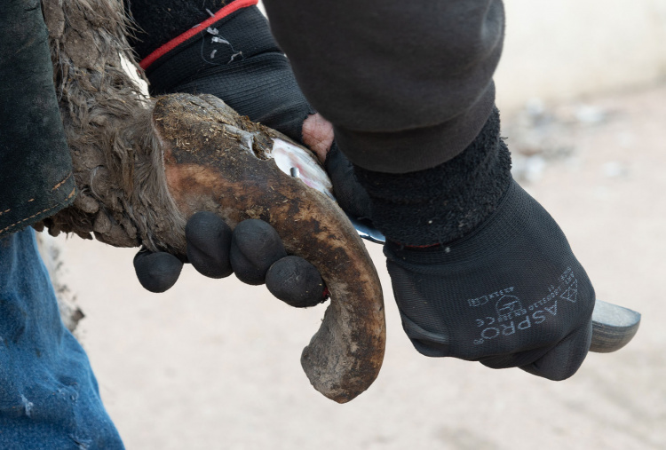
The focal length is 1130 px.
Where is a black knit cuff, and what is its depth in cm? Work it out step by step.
Position in the image: (442, 192)
Opposite edges: (375, 225), (510, 160)
Size in pixels = √((510 − 375)² + (225 − 160)²) = 150 px
Actual size ≈ 8.3 cm
Distance = focal length × actual size ÷ size in pixels = 1130 × 8.3 ÷ 150 = 62.5 cm
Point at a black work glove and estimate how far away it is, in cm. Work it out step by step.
Position in the image: (482, 264)
Opposite edges: (410, 174), (567, 376)
Size in pixels = √((567 − 410)² + (376 − 174)²) = 256 px
Actual size ≈ 14.8 cm
Distance = focal length × actual size ÷ size in pixels = 1130 × 14.8 ÷ 256 = 65.3 cm
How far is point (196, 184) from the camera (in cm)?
64.2
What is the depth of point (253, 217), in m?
0.640
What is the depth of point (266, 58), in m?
0.737
